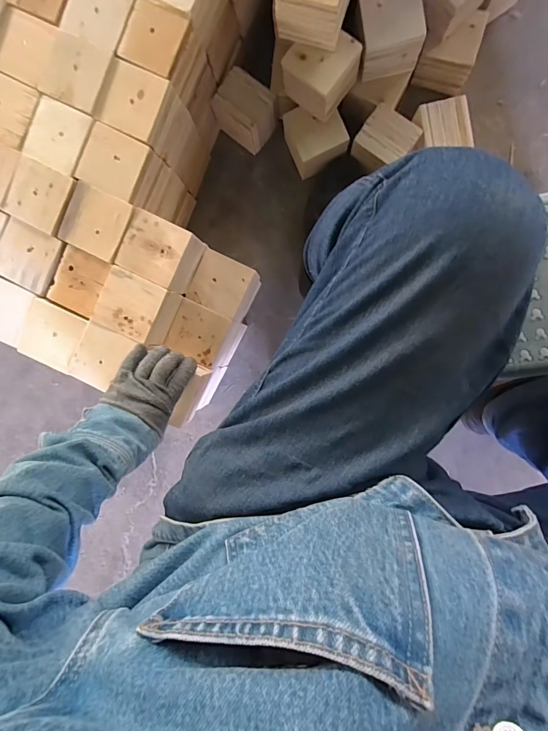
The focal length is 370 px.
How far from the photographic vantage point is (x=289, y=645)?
145 millimetres

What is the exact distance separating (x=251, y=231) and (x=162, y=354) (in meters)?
0.37

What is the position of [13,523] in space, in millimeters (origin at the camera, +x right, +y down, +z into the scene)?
(-216, 132, 308)

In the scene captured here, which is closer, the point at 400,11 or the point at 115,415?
the point at 115,415

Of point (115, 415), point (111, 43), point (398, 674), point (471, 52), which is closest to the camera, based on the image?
point (398, 674)

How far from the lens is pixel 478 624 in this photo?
0.529ft

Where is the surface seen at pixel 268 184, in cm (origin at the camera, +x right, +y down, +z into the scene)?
(-1.1, -37.8, 77.3)

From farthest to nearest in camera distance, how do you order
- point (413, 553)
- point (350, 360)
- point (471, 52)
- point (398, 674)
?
point (471, 52), point (350, 360), point (413, 553), point (398, 674)

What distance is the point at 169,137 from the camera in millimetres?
604

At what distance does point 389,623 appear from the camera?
153mm

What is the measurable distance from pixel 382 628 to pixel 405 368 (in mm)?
173

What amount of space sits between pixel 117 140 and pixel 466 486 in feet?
2.94

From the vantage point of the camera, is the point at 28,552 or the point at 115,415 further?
the point at 115,415

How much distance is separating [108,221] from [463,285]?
20.29 inches

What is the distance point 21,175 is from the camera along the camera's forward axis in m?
0.57

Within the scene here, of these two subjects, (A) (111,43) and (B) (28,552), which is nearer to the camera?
(B) (28,552)

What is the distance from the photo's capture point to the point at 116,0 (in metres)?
0.54

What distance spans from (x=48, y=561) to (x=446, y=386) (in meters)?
0.36

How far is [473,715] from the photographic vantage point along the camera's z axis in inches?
6.13

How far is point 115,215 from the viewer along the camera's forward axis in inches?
22.13

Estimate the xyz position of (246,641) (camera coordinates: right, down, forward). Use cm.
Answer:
(-1.1, 11.2, 15.1)

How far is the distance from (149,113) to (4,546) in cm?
57.9

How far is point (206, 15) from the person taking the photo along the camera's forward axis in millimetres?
572
